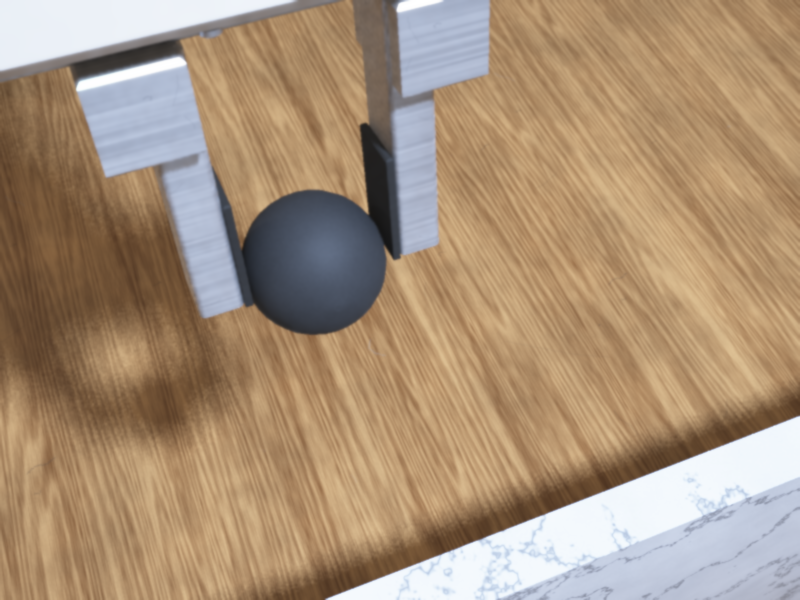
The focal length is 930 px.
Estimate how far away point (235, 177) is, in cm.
64.4
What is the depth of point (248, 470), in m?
0.515
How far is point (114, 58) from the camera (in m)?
0.188
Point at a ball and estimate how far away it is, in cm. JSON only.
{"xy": [314, 262], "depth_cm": 23.5}
